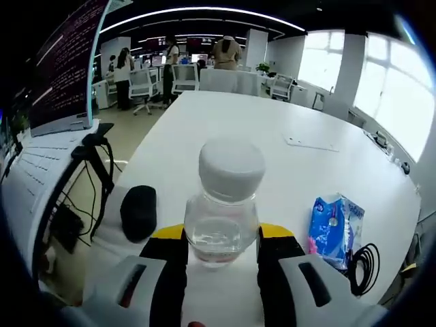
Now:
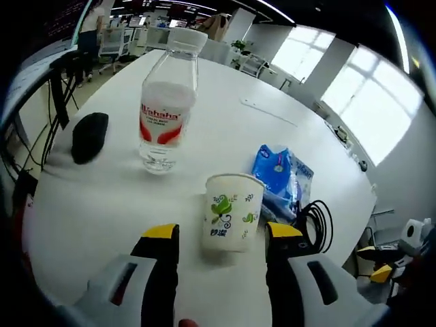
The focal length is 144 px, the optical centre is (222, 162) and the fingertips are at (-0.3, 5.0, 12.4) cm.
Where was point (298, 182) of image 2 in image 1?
[350, 227]
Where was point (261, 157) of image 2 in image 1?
[317, 212]
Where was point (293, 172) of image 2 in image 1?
[346, 217]
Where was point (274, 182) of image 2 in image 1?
[330, 239]
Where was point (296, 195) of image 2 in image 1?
[348, 242]
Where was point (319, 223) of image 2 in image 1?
[368, 261]
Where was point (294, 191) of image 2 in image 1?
[347, 239]
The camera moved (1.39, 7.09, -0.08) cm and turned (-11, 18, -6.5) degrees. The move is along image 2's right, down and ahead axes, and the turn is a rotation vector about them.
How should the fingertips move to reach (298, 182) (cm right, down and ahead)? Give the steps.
Match in image 1: (350, 227)
Lens distortion: too large to triangulate
Depth by eye ≈ 28.4 cm
Right of the camera ≈ 16.7 cm
Down from the camera ≈ 4.4 cm
Offset = (right, down, depth) - fingertips = (16.7, 4.4, 28.4) - (-0.3, 5.0, 12.4) = (17.0, -0.6, 16.0) cm
Is that point where the fingertips would close? no
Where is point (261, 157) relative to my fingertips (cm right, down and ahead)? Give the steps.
Match in image 1: (317, 212)
Lens distortion: too large to triangulate
Depth by eye ≈ 27.0 cm
Right of the camera ≈ 7.6 cm
Down from the camera ≈ -0.9 cm
Offset = (right, down, depth) - fingertips = (7.6, -0.9, 27.0) - (-0.3, 5.0, 12.4) = (7.9, -5.9, 14.6) cm
Is that point where the fingertips would close? no
